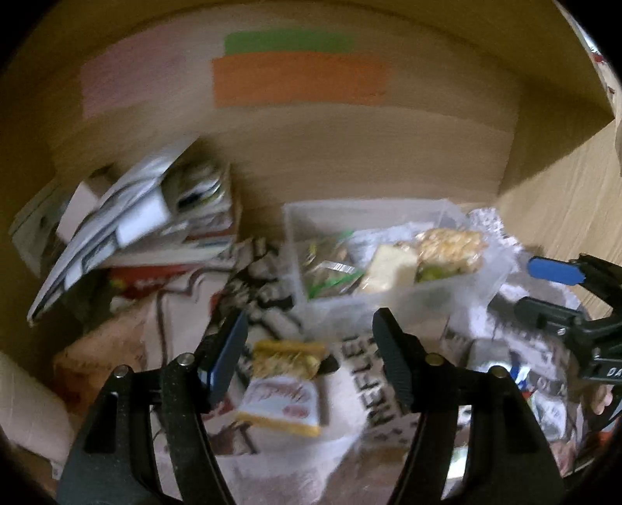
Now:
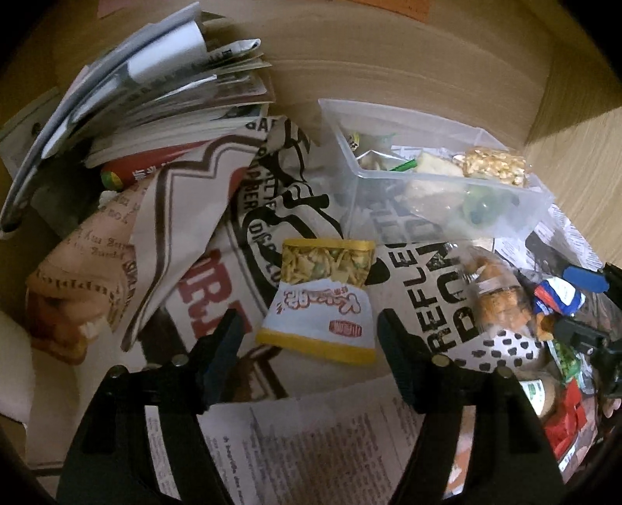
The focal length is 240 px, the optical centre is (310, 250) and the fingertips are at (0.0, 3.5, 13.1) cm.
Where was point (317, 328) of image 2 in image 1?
[276, 411]
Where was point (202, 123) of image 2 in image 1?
[184, 250]
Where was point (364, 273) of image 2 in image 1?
[314, 369]
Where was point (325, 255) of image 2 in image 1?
[284, 357]
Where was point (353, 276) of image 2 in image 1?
[306, 372]
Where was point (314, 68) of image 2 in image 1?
[279, 171]
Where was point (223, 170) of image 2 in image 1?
[204, 296]
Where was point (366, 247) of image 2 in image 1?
[316, 349]
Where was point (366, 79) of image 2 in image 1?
[329, 173]
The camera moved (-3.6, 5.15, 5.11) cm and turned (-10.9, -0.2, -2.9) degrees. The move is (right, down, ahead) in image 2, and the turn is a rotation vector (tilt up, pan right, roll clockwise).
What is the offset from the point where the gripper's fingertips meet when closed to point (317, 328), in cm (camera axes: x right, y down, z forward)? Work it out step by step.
Same point in image 1: (276, 411)
Lens distortion: too large to triangulate
Depth ~ 12.6 cm
Right of the camera = (x - centre x) * depth / focal length = (317 - 310) * 12.6 / 240 = 0.4 cm
Down from the camera = (y - centre y) * depth / focal length = (328 - 250) * 12.6 / 240 = 4.1 cm
From the fingertips = (right, down, depth) - fingertips = (0.4, 4.1, 12.6) - (0.0, 3.5, 13.1) = (0.4, 0.6, -0.5) cm
Between the fingers? yes
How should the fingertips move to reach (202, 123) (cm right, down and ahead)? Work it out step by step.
Same point in image 1: (184, 250)
Lens distortion: too large to triangulate
Depth ~ 14.8 cm
Right of the camera ~ -8.1 cm
Down from the camera ~ -9.6 cm
From the fingertips = (right, down, depth) - fingertips = (-8.1, -9.6, 14.8) - (0.0, 3.5, 13.1) = (-8.1, -13.1, 1.7) cm
Between the fingers? no
